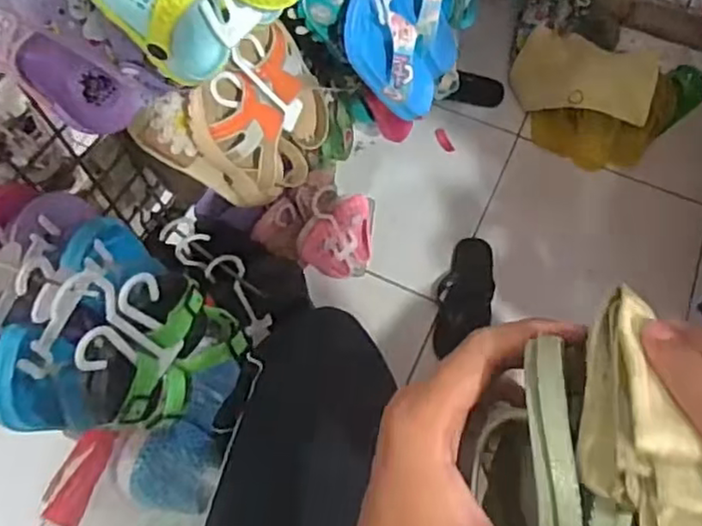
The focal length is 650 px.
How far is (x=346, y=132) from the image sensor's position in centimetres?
105.6

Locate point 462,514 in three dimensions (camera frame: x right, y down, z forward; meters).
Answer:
(0.046, 0.096, 0.273)

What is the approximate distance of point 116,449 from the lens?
0.751m

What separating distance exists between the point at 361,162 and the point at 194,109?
679 millimetres

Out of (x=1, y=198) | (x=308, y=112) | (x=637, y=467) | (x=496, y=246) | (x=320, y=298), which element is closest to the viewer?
(x=637, y=467)

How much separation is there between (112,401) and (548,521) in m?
0.426

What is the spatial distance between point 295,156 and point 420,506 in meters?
0.522

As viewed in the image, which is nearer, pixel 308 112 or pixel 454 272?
pixel 308 112

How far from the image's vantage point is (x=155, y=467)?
786mm

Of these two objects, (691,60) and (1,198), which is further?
(691,60)

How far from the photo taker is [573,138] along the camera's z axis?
1220mm

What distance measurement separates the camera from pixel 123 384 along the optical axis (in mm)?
587

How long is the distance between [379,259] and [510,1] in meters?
0.662

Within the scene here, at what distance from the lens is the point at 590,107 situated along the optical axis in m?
1.211

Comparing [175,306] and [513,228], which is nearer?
[175,306]

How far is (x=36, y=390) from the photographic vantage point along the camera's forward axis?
563 mm

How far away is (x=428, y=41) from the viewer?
2.455ft

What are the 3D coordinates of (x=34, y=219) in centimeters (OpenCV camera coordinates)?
(-26.3, -4.2, 58.0)

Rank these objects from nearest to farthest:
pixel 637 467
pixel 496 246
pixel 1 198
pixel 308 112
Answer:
pixel 637 467, pixel 1 198, pixel 308 112, pixel 496 246

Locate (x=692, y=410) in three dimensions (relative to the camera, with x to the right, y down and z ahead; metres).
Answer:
(0.115, 0.048, 0.218)

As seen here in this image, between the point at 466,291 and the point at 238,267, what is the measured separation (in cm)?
45.8

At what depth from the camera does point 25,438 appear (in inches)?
58.82

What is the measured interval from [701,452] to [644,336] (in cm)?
4.6
